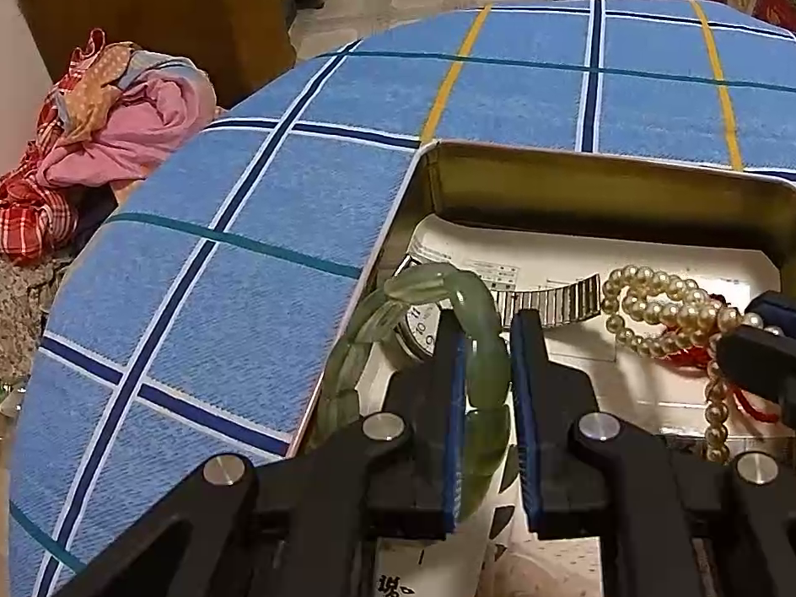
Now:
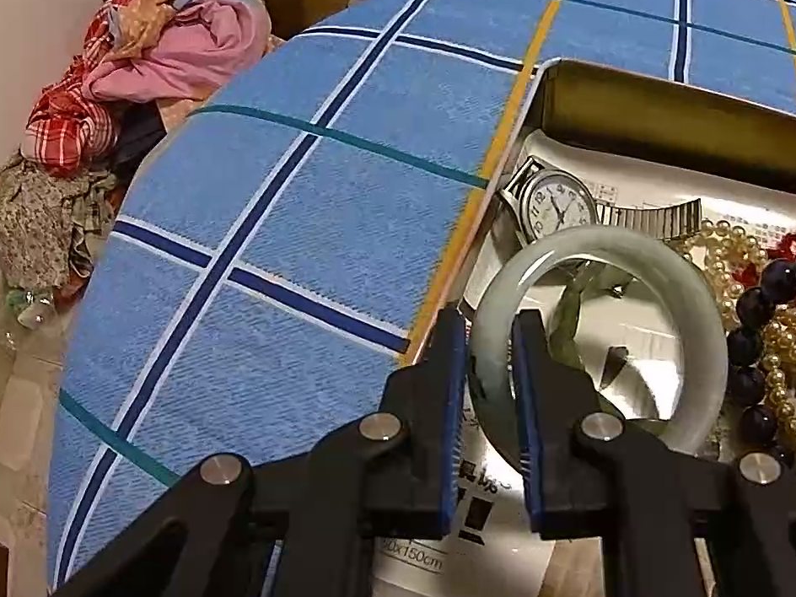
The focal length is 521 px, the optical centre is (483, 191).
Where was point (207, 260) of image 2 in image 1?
[119, 377]
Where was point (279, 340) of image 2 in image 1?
[185, 455]
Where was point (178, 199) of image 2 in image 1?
[91, 315]
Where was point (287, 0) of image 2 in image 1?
[230, 70]
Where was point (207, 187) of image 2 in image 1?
[117, 301]
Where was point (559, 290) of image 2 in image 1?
hidden
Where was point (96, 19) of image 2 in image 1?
[46, 104]
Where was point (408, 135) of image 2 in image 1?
[301, 233]
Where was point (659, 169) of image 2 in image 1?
[567, 240]
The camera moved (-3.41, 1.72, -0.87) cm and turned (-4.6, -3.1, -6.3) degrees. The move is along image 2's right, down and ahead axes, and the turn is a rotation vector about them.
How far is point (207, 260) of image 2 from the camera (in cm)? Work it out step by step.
Match in image 1: (119, 377)
Lens distortion: too large to triangulate
Depth by eye ≈ 17.6 cm
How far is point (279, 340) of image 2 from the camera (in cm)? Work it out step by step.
Match in image 1: (185, 455)
Lens distortion: too large to triangulate
Depth by eye ≈ 15.8 cm
